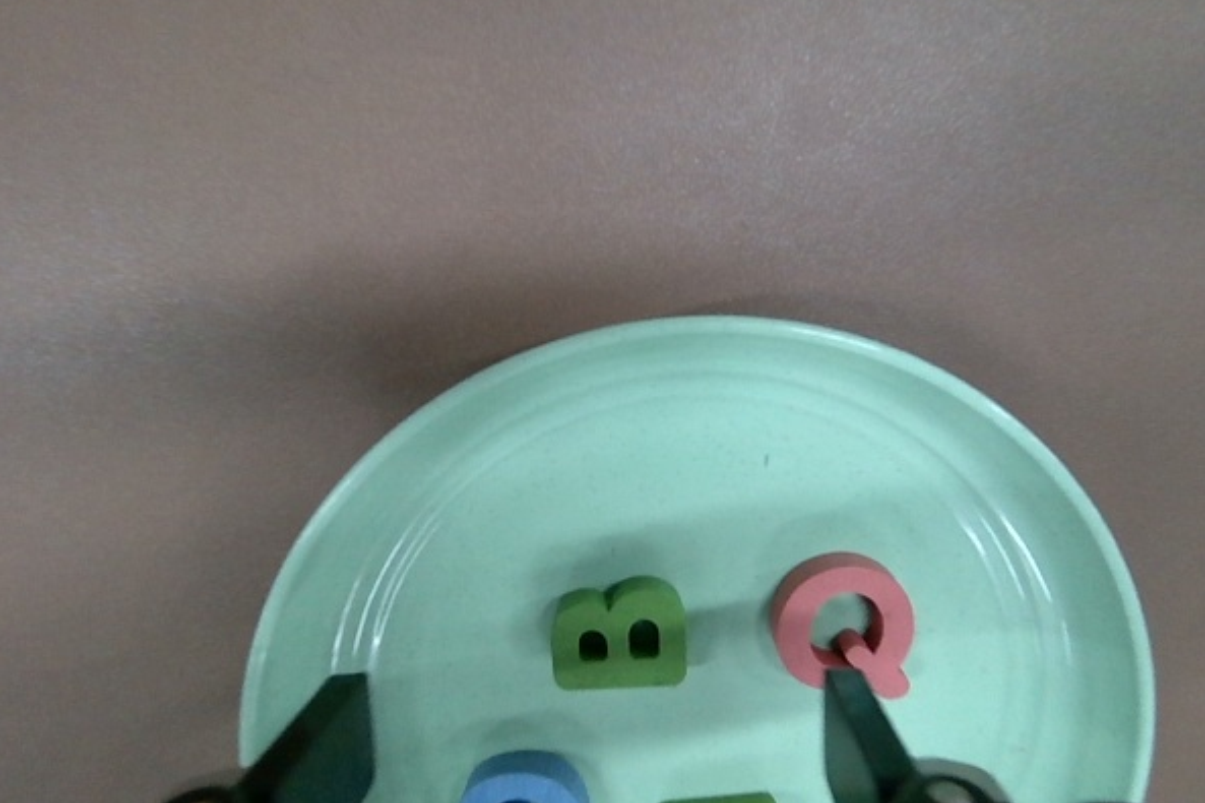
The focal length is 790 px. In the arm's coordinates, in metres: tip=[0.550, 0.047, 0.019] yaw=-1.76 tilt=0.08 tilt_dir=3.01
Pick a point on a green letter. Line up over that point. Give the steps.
Green letter: at (618, 639)
Where the gripper would land: (600, 649)
Offset right in the picture ≈ 0.005 m
Offset up in the picture ≈ 0.002 m
Picture right, in the arm's axes = (cos(yaw), sin(yaw)) = (cos(-1.76), sin(-1.76)) = (-0.188, -0.982)
Picture up, in the arm's axes = (-sin(yaw), cos(yaw)) = (0.982, -0.188)
Move = offset right * picture right + offset up * picture up = 0.005 * (-0.188, -0.982) + 0.002 * (0.982, -0.188) = (0.001, -0.005) m
New position = tip + move = (0.550, 0.047) + (0.001, -0.005) = (0.551, 0.042) m
Distance to move = sqrt(0.001^2 + (-0.005)^2) = 0.005 m
Lined up to begin with (within 0.02 m)? 0.005 < 0.02, so yes
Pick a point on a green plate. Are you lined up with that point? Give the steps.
Green plate: at (706, 456)
Where the gripper would land: (600, 649)
Offset right in the picture ≈ 0.025 m
Offset up in the picture ≈ 0.044 m
Picture right, in the arm's axes = (cos(yaw), sin(yaw)) = (cos(-1.76), sin(-1.76)) = (-0.188, -0.982)
Picture up, in the arm's axes = (-sin(yaw), cos(yaw)) = (0.982, -0.188)
Move = offset right * picture right + offset up * picture up = 0.025 * (-0.188, -0.982) + 0.044 * (0.982, -0.188) = (0.039, -0.033) m
New position = tip + move = (0.550, 0.047) + (0.039, -0.033) = (0.589, 0.014) m
Distance to move = sqrt(0.039^2 + (-0.033)^2) = 0.051 m
Lined up (within 0.02 m)? 0.051 >= 0.02, so no
